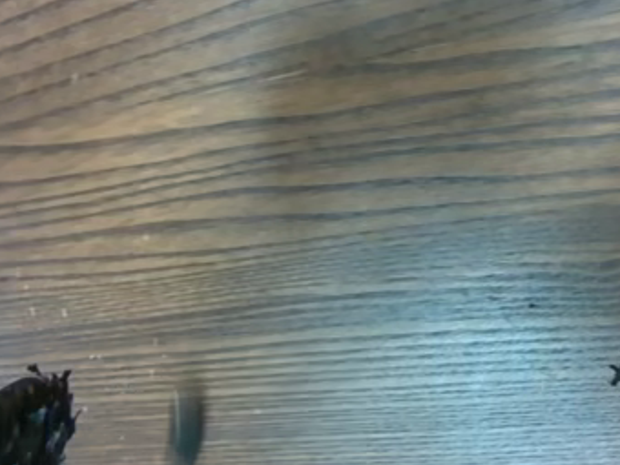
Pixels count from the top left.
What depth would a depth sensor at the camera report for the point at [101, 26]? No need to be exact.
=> Looks like 0.18 m.
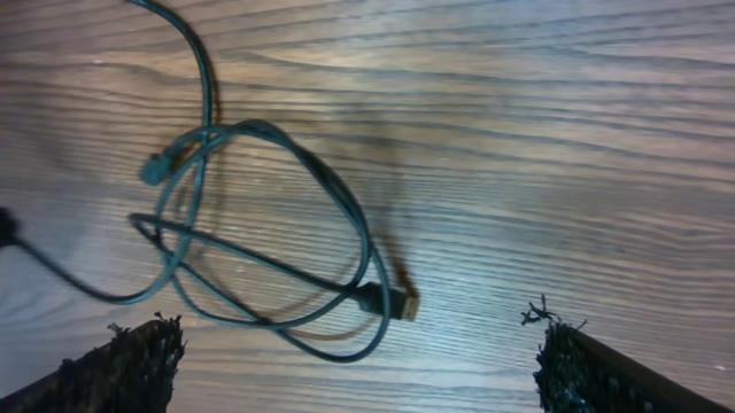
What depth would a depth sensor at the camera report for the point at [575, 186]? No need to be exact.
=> Looks like 0.16 m.
